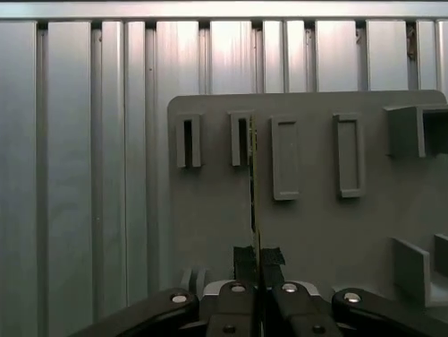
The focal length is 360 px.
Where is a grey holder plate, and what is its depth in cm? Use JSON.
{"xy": [345, 189], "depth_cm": 24.9}
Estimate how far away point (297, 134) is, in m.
0.255
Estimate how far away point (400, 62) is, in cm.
27.0
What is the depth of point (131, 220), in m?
0.259
